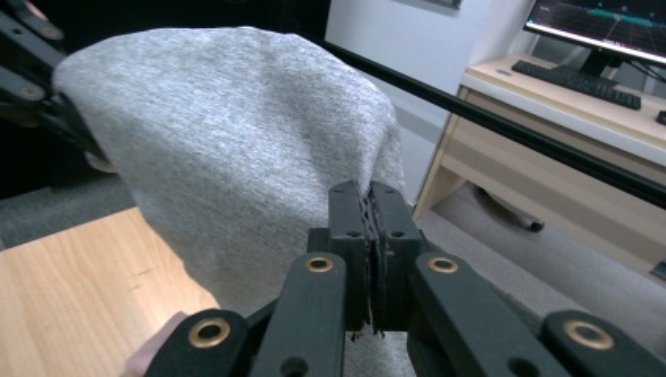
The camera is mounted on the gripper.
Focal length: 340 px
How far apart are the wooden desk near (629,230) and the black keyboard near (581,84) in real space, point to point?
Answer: 54.3 centimeters.
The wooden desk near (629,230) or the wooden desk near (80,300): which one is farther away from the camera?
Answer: The wooden desk near (629,230).
